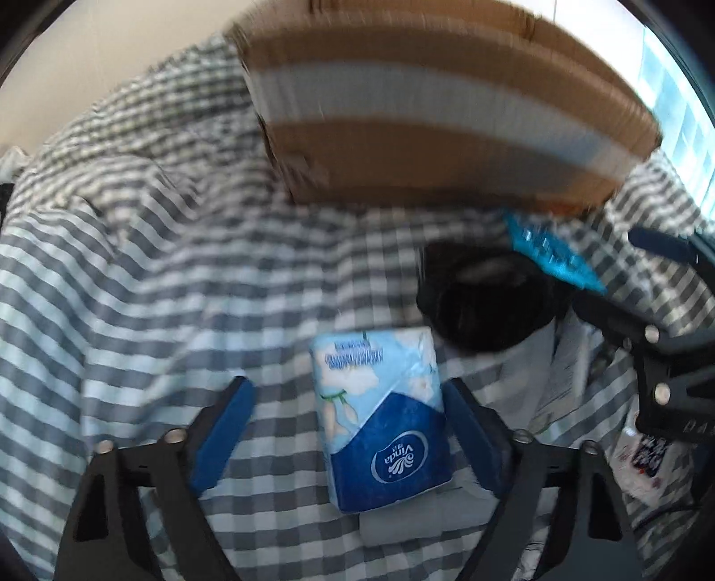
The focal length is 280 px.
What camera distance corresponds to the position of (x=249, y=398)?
0.10m

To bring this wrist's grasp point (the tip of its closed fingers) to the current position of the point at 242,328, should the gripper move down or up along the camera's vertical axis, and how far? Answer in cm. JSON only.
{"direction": "up", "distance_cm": 2.3}

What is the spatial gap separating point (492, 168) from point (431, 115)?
57mm

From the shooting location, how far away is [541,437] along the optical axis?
9.0 cm

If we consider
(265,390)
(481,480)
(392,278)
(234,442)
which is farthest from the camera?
(392,278)

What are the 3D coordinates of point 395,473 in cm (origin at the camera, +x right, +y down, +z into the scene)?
(1.8, 6.3, 8.8)

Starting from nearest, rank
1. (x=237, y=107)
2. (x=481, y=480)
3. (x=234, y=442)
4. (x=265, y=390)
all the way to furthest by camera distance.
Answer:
1. (x=481, y=480)
2. (x=234, y=442)
3. (x=265, y=390)
4. (x=237, y=107)

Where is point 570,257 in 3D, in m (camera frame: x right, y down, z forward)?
(0.139, -0.030, 0.128)

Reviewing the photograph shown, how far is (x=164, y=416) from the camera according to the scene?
9.7 cm

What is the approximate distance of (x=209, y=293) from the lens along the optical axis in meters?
0.13

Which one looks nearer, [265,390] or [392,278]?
[265,390]

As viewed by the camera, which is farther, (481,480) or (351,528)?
(351,528)

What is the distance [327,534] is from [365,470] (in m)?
0.04

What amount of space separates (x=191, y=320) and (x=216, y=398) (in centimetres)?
4.3

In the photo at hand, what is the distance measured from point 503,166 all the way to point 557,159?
3.9 centimetres

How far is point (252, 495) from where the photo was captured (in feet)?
0.30

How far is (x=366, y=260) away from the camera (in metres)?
0.16

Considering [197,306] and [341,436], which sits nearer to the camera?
[341,436]

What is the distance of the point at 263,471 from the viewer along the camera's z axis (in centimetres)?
9.9

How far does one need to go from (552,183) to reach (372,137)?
129mm

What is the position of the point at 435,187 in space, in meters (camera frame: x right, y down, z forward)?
(0.056, -0.075, 0.158)

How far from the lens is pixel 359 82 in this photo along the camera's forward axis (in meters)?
0.09

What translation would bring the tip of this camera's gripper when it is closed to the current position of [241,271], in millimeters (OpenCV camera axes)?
(-60, -53, 14)

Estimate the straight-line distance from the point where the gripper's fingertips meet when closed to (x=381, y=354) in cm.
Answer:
3.6

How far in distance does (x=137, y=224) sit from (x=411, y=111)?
0.18 meters

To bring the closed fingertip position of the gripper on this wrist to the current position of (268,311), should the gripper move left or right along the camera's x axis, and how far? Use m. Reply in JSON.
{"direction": "left", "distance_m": 0.040}

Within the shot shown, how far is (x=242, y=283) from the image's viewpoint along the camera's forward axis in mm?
140
